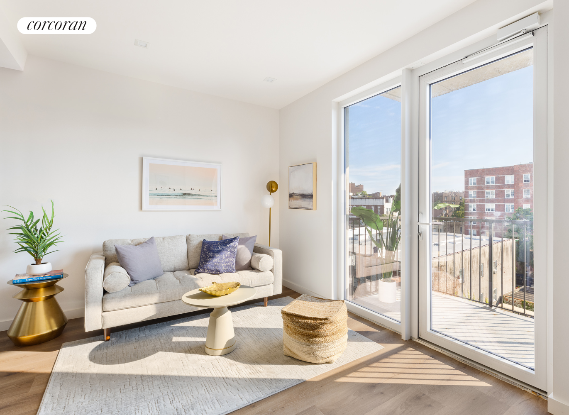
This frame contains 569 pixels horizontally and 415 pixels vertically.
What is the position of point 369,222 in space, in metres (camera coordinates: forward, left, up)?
(3.26, -0.96, -0.17)

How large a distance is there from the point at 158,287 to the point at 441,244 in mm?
2667

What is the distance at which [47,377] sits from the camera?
208 cm

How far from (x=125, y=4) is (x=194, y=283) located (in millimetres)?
2481

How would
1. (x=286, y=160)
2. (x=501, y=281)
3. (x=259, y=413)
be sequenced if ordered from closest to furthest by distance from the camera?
(x=259, y=413) < (x=501, y=281) < (x=286, y=160)

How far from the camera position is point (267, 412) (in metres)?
1.76

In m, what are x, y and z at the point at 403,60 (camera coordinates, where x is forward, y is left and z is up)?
(2.72, -1.12, 1.38)

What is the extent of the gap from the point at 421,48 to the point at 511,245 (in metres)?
1.79

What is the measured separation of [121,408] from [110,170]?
2534 mm

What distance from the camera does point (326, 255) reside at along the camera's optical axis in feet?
12.0

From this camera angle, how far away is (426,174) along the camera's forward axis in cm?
266

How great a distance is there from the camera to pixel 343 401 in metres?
1.87

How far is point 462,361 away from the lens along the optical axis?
2293mm

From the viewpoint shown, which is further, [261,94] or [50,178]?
[261,94]

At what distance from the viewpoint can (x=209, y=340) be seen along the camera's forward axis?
7.94 feet

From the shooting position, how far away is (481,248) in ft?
7.50

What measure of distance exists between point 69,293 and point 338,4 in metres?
3.85

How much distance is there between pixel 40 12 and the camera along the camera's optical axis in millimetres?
2357

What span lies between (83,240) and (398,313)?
11.4ft

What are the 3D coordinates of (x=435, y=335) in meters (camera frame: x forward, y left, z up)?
(2.55, -1.33, -1.13)

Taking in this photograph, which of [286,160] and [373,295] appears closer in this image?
[373,295]

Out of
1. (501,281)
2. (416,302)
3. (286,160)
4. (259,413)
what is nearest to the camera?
(259,413)

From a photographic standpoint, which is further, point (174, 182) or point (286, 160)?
point (286, 160)
